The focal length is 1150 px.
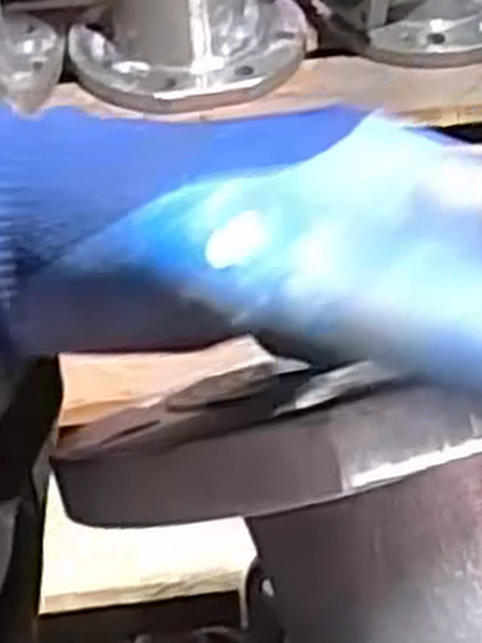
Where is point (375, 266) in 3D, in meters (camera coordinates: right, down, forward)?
(0.023, -0.010, 0.197)

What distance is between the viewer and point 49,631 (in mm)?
740

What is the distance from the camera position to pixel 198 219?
205 mm

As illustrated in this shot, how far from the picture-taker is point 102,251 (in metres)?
0.21

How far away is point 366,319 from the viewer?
0.628 ft

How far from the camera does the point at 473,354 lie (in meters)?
0.19

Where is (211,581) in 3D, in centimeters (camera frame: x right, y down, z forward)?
(-1.6, 14.1, 65.1)

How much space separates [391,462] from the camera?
0.748 ft

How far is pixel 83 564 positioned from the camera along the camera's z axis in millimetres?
639

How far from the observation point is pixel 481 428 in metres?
0.23

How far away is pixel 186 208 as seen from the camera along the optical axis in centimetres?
20.7

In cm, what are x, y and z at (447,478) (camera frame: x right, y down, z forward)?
(4.6, 3.4, 26.2)

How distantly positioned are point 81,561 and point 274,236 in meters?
0.47
